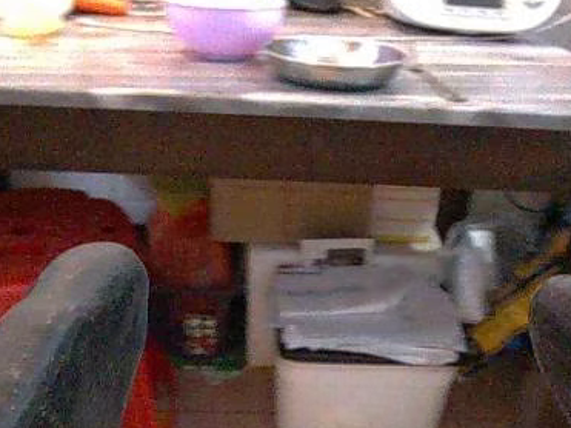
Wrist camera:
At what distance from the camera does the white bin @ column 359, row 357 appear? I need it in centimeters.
98.5cm
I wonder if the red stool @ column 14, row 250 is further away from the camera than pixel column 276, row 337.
No
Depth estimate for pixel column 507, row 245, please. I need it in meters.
1.146m
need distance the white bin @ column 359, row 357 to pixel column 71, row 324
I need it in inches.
37.3in
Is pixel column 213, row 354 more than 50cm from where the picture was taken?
Yes
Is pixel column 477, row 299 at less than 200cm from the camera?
Yes
